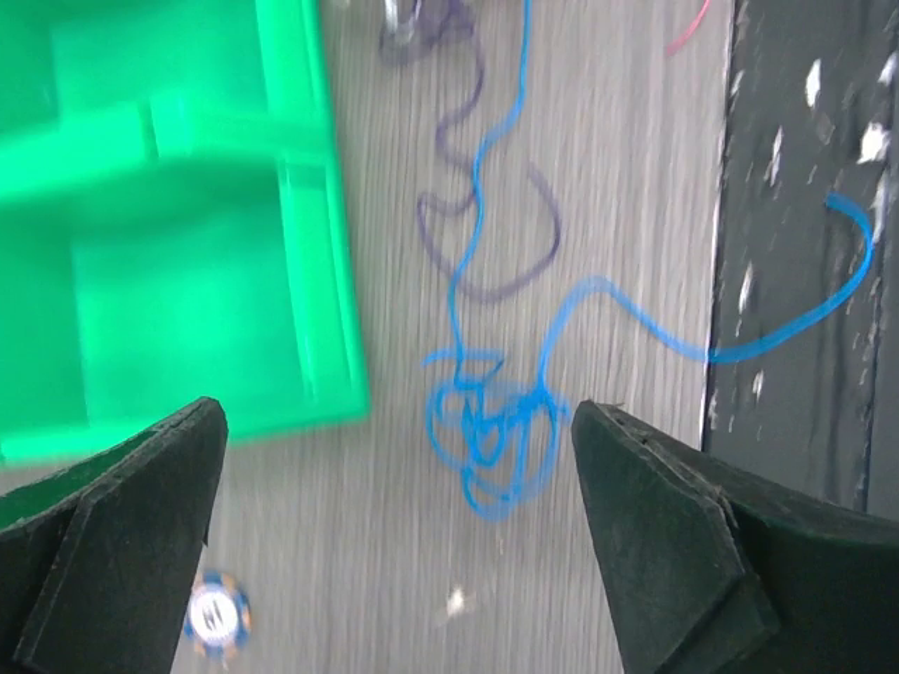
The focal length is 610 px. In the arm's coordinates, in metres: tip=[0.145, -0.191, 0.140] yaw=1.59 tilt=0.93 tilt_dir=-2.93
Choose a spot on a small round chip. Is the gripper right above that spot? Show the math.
Small round chip: pixel (219, 607)
Spot straight below the gripper: (483, 389)
Offset right in the image ~ -0.134 m
Offset up in the image ~ -0.112 m
Image right, in the arm's axes = (cos(yaw), sin(yaw)) = (cos(1.59), sin(1.59)) = (-0.019, 1.000)
Image up, in the arm's axes = (-sin(yaw), cos(yaw)) = (-1.000, -0.019)
Move = offset right * image right + offset up * image up = -0.134 * (-0.019, 1.000) + (-0.112) * (-1.000, -0.019) = (0.115, -0.132) m
Goal = tip + move = (0.145, -0.191) + (0.115, -0.132) = (0.260, -0.323) m
Length of the move = sqrt(0.115**2 + (-0.132)**2) = 0.175 m
Lined up (within 0.02 m)? 0.175 >= 0.02, so no
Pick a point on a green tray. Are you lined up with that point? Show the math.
Green tray: pixel (86, 249)
Spot straight below the gripper: (483, 389)
Offset right in the image ~ -0.217 m
Offset up in the image ~ 0.074 m
Image right, in the arm's axes = (cos(yaw), sin(yaw)) = (cos(1.59), sin(1.59)) = (-0.019, 1.000)
Image up, in the arm's axes = (-sin(yaw), cos(yaw)) = (-1.000, -0.019)
Move = offset right * image right + offset up * image up = -0.217 * (-0.019, 1.000) + 0.074 * (-1.000, -0.019) = (-0.070, -0.218) m
Goal = tip + move = (0.145, -0.191) + (-0.070, -0.218) = (0.075, -0.409) m
Length of the move = sqrt((-0.070)**2 + (-0.218)**2) = 0.229 m
Lined up (within 0.02 m)? 0.229 >= 0.02, so no
